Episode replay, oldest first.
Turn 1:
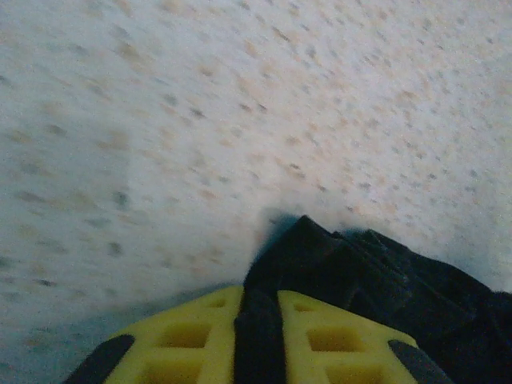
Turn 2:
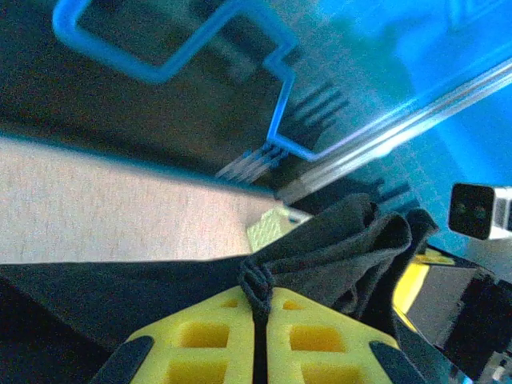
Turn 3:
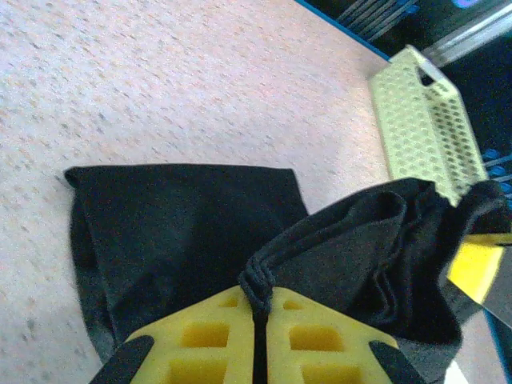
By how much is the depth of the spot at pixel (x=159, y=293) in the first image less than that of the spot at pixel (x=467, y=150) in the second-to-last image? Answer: 0.583 m
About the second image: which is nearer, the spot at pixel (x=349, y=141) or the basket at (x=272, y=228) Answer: the basket at (x=272, y=228)
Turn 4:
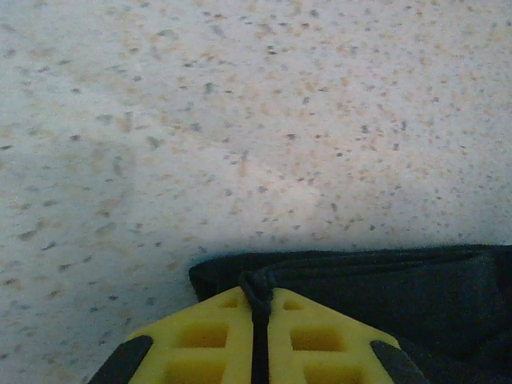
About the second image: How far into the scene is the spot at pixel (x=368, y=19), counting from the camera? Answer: 0.402 m
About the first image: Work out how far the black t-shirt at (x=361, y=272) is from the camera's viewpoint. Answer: 0.105 m
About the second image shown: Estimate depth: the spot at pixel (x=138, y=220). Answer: 0.438 m
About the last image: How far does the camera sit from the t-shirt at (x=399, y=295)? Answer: 0.151 m
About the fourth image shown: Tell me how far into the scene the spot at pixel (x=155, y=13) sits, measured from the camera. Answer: 0.094 m
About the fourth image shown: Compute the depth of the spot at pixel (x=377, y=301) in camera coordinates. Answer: 0.144 m
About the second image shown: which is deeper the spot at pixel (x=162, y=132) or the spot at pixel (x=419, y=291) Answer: the spot at pixel (x=162, y=132)
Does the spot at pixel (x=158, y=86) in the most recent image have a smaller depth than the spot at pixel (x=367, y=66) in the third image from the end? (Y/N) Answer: Y
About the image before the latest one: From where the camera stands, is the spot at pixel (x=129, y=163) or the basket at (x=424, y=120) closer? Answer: the spot at pixel (x=129, y=163)
